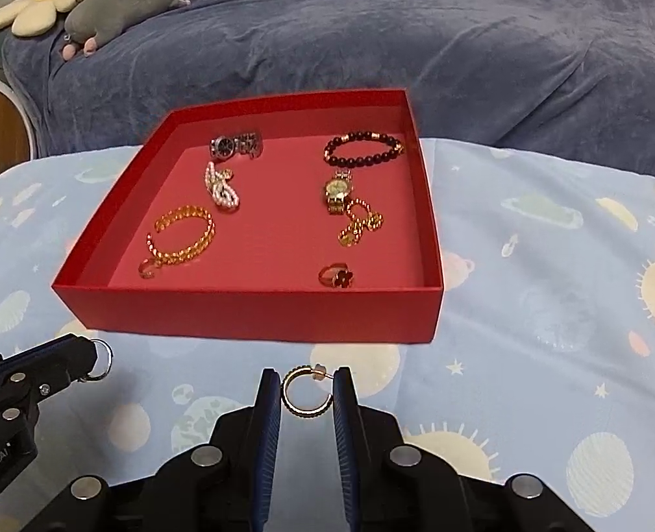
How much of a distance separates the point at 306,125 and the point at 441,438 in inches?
12.19

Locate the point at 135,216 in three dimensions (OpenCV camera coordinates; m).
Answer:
(-0.166, -0.044, 0.316)

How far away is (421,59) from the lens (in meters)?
0.688

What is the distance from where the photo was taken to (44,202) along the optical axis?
1.252ft

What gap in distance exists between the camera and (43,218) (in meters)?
0.360

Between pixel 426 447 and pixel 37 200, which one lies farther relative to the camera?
pixel 37 200

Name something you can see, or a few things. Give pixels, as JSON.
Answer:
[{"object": "gold hoop earring", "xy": [305, 392]}]

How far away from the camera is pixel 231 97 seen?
0.825m

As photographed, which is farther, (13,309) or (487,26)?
(487,26)

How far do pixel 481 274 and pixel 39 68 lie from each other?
130.2 cm

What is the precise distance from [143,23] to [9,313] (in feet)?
3.461

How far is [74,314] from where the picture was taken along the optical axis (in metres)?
0.238

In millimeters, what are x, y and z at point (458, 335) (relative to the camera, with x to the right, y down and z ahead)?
(78, 40, 225)

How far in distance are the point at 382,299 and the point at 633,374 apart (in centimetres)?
17.0

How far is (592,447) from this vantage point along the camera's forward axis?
0.544ft

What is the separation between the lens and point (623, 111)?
1.992 ft

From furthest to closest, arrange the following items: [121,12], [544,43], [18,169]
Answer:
[121,12] → [544,43] → [18,169]

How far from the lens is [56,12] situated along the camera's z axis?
2.769 feet
